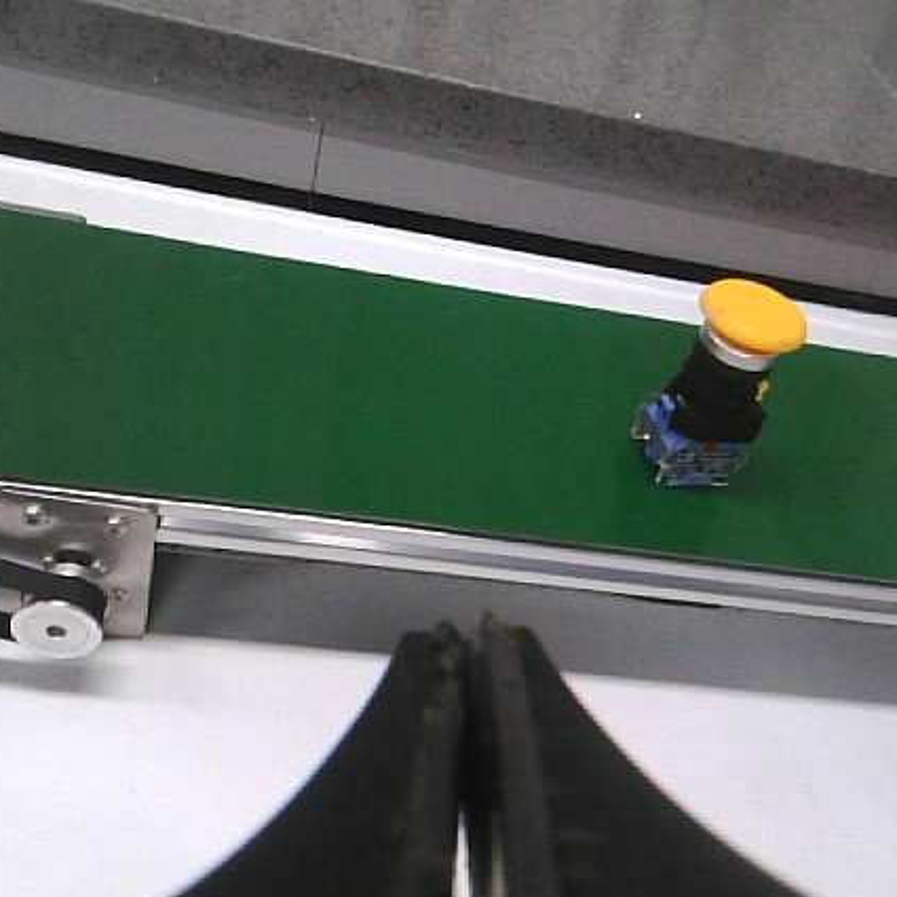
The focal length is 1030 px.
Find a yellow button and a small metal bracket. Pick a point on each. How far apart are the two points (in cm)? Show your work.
Yellow button: pixel (750, 315), depth ≈ 35.4 cm
Small metal bracket: pixel (70, 532), depth ≈ 33.4 cm
Gap across the image ≈ 23.5 cm
Depth gap = 35.4 - 33.4 = 2.0 cm
Distance = √(gap across the image² + depth gap²) = √(23.5² + 2.0²) = 23.6 cm
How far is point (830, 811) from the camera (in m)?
0.387
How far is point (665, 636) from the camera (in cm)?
43.3
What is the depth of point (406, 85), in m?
0.559
